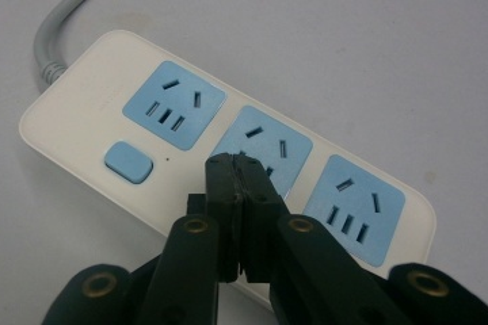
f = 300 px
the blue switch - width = 1 cm
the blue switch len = 2 cm
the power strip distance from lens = 12 cm
